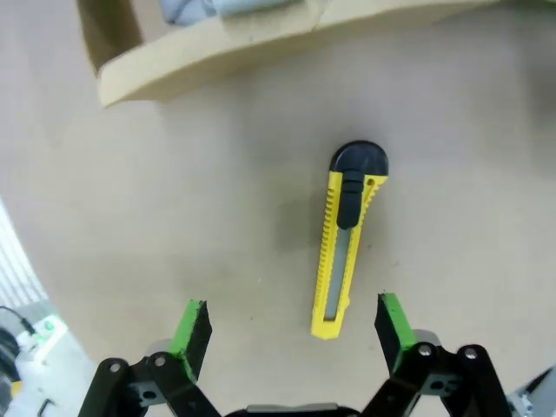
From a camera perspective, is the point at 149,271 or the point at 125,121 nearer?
the point at 125,121

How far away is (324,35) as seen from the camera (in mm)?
129

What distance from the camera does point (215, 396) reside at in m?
0.26

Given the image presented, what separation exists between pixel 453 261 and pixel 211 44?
22.7 cm

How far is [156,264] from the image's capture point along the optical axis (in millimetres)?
215

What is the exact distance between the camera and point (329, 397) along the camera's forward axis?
10.54 inches

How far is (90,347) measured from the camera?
0.799ft

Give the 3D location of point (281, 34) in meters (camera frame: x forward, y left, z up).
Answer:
(0.096, -0.001, 0.062)

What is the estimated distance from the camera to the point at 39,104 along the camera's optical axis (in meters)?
0.17

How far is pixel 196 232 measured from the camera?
0.680 ft

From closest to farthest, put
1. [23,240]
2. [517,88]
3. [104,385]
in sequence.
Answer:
[104,385], [517,88], [23,240]

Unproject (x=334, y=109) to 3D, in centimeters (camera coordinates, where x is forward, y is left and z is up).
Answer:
(18.4, -3.4, 6.5)

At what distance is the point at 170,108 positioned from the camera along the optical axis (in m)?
0.18

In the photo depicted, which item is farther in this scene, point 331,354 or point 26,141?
point 331,354

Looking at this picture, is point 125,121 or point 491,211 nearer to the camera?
point 125,121

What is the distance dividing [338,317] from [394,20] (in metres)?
0.20

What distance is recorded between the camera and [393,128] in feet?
0.62

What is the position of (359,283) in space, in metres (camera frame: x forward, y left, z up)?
(0.223, -0.059, -0.051)

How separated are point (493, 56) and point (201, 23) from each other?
20.5 cm

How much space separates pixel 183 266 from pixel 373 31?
198 mm

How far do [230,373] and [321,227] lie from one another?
15.6cm

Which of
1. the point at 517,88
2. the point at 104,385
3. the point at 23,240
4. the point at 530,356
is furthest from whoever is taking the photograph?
the point at 530,356

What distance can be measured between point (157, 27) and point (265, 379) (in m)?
0.29
